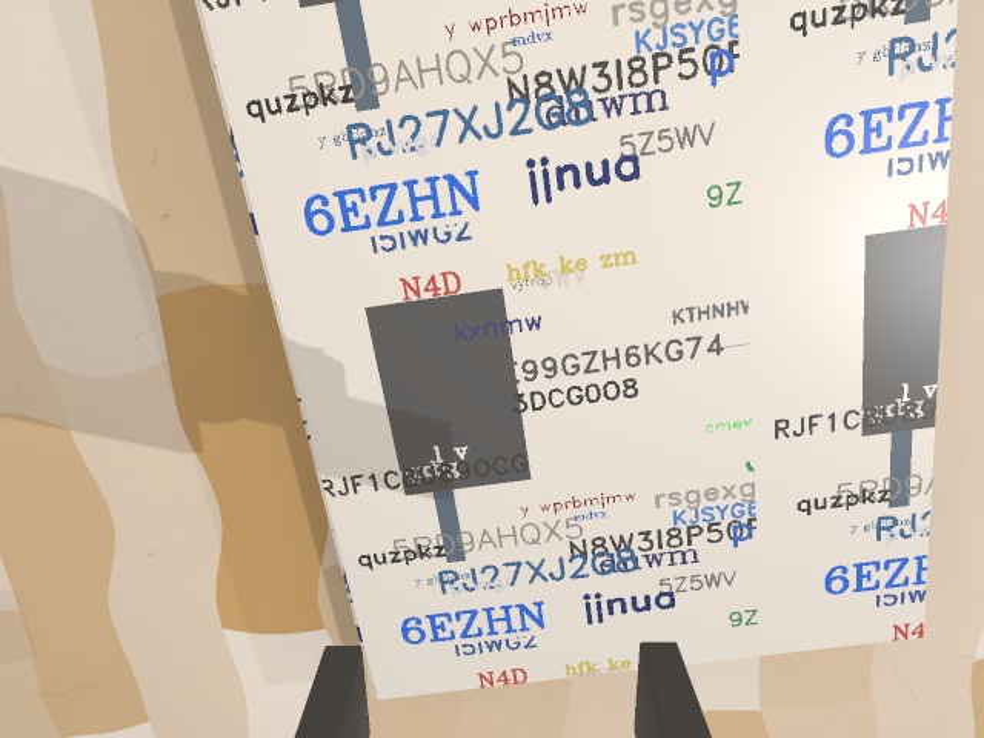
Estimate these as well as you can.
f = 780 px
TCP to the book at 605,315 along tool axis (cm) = 5.2
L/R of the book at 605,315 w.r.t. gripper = right
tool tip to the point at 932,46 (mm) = 122
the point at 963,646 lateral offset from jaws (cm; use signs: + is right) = 11.3
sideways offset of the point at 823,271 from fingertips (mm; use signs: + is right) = 58
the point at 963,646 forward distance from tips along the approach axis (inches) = 2.6
